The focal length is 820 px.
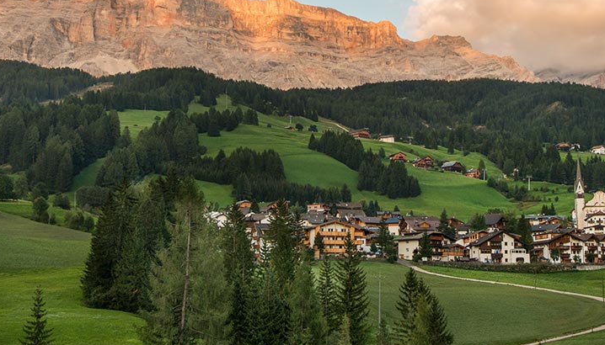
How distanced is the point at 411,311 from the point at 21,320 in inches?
1385

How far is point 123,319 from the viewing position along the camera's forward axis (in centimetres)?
8067

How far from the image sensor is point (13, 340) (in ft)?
222

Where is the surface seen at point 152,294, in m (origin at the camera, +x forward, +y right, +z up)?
(55.54, -9.91, -8.07)

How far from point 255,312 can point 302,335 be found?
4.06 m

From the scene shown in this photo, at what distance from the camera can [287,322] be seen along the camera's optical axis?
221ft

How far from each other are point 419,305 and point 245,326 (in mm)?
14389

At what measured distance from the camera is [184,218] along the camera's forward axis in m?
57.3

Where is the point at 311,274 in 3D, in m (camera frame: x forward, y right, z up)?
(72.65, 0.85, -9.01)

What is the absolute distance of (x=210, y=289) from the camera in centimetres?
5639

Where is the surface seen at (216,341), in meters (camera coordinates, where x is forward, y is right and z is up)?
(55.90, -5.72, -11.31)

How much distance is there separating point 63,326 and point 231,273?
1622cm

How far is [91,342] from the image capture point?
70.9 meters

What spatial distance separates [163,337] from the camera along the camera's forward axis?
54810 mm

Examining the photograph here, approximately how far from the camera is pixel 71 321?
7669 centimetres

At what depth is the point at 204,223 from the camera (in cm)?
5854

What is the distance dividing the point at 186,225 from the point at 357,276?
26.1m
